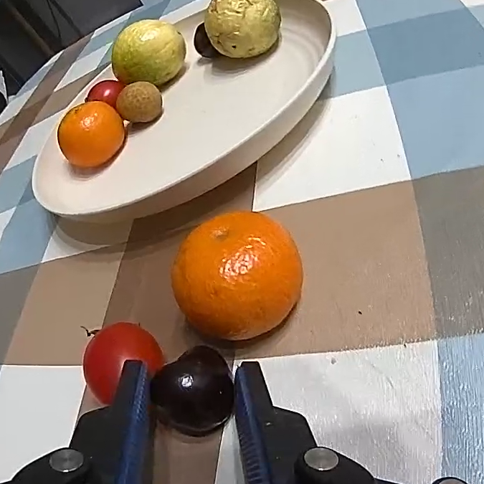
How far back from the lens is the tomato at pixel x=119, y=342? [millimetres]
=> 142 mm
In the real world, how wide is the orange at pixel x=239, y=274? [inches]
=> 1.5 in
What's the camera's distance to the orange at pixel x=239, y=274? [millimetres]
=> 123 mm
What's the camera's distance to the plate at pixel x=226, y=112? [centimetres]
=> 22.7 cm
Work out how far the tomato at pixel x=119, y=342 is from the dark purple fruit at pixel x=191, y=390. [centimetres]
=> 3.3 cm
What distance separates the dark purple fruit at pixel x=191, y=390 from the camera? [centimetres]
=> 12.1 cm
